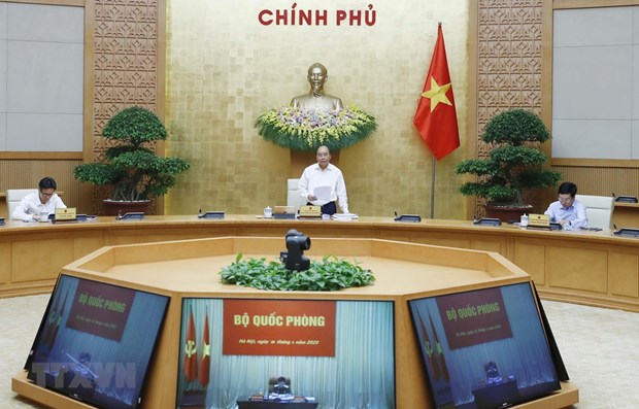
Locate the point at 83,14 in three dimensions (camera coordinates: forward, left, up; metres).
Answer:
(9.13, 3.07, 2.47)

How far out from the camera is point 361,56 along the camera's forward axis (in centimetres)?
961

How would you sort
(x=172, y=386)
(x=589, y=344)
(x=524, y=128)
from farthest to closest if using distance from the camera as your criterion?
(x=524, y=128)
(x=589, y=344)
(x=172, y=386)

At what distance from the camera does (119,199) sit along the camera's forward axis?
28.5ft

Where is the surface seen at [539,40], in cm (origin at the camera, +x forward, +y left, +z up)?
(899, -283, 210)

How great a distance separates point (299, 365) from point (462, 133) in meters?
7.07

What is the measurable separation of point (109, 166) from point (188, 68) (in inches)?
72.8

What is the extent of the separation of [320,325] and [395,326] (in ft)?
1.01

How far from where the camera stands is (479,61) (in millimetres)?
9273

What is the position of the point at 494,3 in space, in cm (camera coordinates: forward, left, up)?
(920, -229, 264)

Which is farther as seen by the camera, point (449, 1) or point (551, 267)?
point (449, 1)

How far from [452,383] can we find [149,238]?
464 centimetres

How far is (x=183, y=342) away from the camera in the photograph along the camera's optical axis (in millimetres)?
2895

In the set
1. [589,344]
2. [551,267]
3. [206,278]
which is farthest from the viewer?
[551,267]

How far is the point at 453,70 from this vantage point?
9.43 m

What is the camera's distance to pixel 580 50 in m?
8.83

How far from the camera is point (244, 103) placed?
379 inches

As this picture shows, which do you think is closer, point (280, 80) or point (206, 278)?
point (206, 278)

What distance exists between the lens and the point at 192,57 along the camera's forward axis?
31.4ft

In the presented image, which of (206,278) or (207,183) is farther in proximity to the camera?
(207,183)

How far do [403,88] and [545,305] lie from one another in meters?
4.17

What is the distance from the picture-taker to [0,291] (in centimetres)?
632

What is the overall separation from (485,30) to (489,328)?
22.5ft
